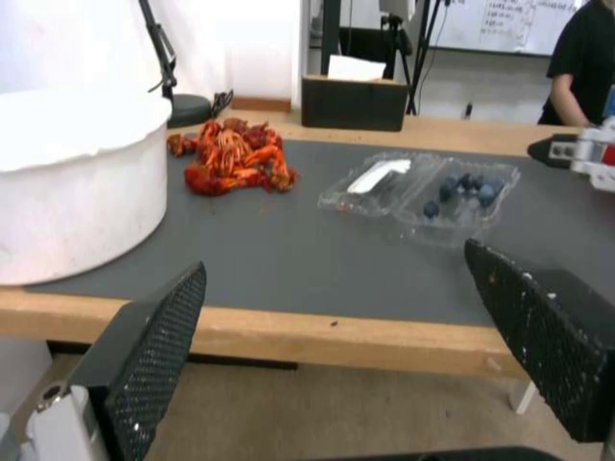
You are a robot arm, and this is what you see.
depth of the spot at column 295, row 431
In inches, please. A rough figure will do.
40
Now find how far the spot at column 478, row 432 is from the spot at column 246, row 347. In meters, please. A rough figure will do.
1.09
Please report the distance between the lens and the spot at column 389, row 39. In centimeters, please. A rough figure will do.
191
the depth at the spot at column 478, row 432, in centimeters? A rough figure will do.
104
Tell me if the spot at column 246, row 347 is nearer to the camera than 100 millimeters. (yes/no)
No
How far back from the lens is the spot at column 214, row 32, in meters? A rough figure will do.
0.77
